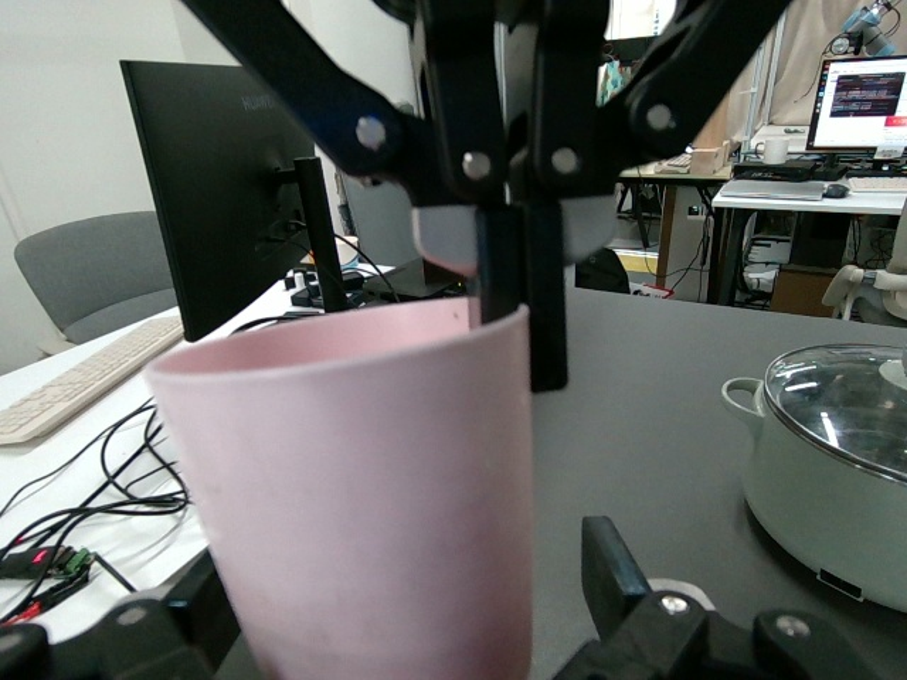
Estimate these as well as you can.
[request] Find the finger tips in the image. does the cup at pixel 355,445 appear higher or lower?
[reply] higher
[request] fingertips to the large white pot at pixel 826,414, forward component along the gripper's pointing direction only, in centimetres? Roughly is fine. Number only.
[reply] 30
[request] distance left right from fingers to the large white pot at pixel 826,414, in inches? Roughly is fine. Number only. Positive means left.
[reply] -13
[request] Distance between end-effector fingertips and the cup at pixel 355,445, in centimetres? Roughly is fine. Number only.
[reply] 10
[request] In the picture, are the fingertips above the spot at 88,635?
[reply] yes
